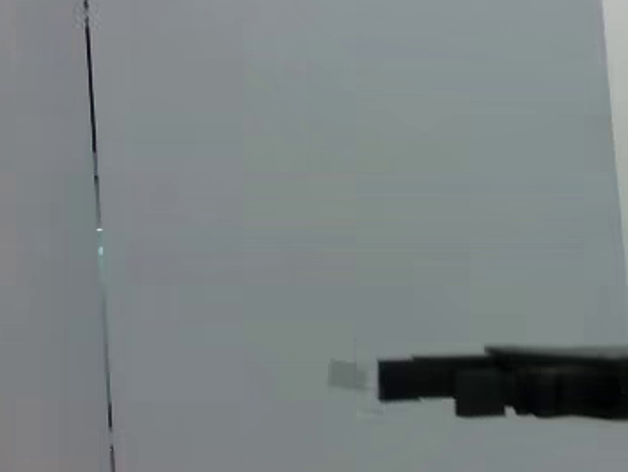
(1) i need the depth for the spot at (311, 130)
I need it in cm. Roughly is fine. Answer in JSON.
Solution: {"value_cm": 82}
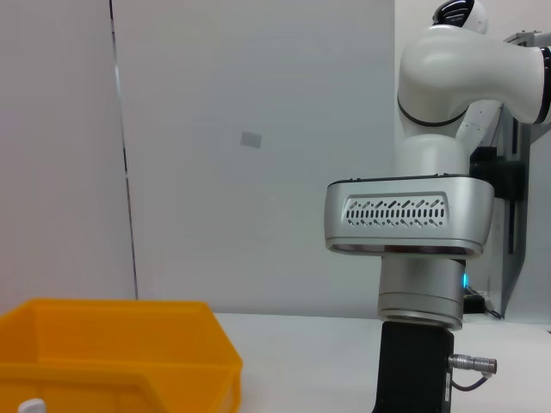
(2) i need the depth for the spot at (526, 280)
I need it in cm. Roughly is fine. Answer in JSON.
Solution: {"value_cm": 185}
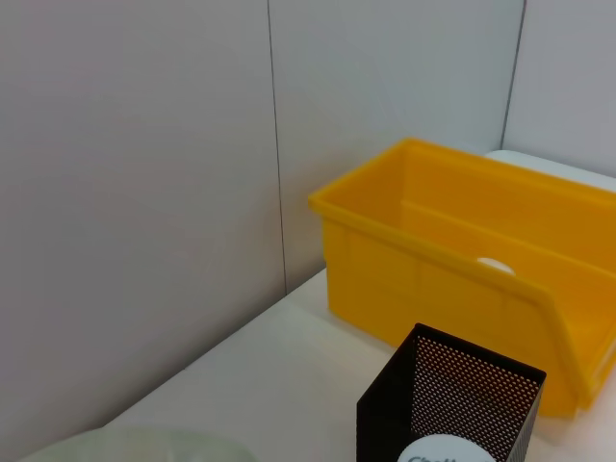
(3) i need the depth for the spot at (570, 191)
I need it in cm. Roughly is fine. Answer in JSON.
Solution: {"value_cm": 43}
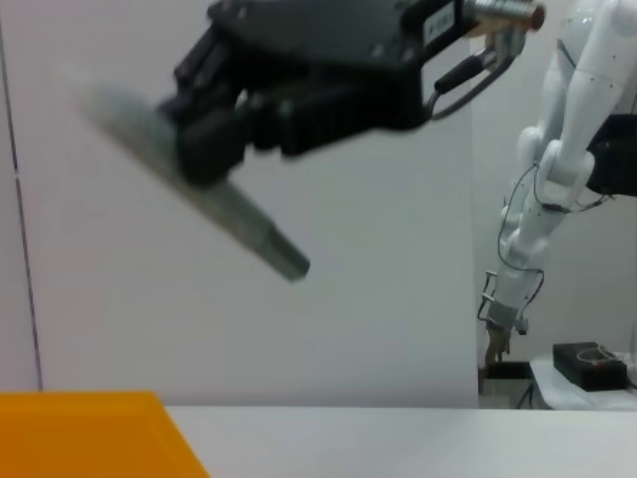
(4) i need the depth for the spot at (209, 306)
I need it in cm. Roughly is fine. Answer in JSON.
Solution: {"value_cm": 76}
